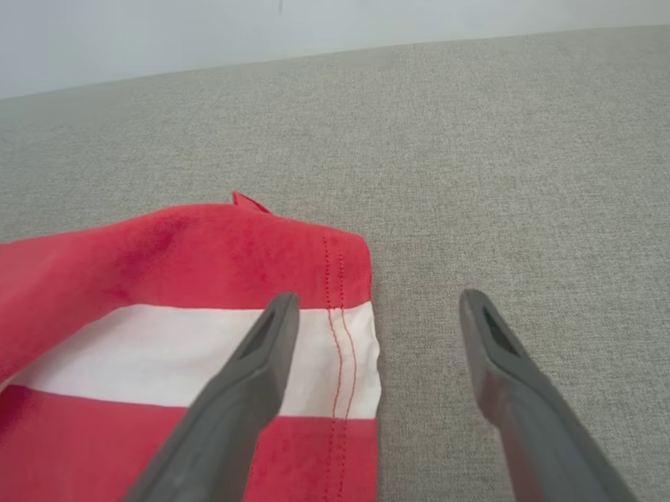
### Guess how far point (x=324, y=79) is from the lens.
Options: 47.6 centimeters | 33.5 centimeters | 67.7 centimeters | 23.6 centimeters
33.5 centimeters

### Guess how far point (x=632, y=435) is from the lens.
Options: 12.9 centimeters | 19.3 centimeters | 28.7 centimeters
12.9 centimeters

### Guess how far point (x=483, y=21) is from the lens.
Options: 15.3 centimeters | 48.5 centimeters | 8.6 centimeters | 27.3 centimeters
48.5 centimeters

